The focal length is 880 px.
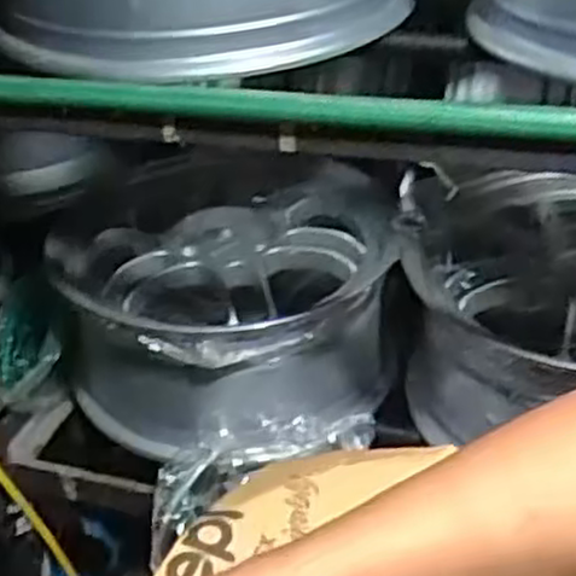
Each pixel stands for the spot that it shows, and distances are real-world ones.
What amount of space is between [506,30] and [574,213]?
44.1cm

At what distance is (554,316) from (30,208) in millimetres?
1052

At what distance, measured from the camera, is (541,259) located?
3.535ft

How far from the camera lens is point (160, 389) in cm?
109.7

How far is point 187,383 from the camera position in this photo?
109.8 centimetres

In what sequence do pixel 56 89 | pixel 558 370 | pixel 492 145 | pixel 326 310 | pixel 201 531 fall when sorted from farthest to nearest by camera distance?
pixel 326 310 → pixel 558 370 → pixel 56 89 → pixel 492 145 → pixel 201 531

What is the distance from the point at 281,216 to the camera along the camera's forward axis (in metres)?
1.277

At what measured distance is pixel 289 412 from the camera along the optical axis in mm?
1121

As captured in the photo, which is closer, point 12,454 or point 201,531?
point 201,531

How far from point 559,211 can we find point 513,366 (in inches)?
12.43

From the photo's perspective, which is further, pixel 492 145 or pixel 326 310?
pixel 326 310

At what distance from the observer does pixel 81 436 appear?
5.661ft

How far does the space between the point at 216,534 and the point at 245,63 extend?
0.458 metres

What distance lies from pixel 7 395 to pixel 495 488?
87.6 cm

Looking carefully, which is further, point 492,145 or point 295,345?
point 295,345

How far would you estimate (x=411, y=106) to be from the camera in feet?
2.208

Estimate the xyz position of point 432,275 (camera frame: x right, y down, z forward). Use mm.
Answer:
(175, -14, 1093)

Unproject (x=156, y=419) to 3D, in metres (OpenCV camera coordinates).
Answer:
(-0.168, 0.167, 1.107)

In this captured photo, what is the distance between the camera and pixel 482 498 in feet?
1.311

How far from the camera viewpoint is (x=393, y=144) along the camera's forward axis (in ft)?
2.314

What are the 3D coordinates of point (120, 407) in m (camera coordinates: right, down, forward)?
(-0.213, 0.151, 1.099)

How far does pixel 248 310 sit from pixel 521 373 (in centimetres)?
34.6

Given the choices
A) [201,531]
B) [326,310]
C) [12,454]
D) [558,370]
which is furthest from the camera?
[12,454]
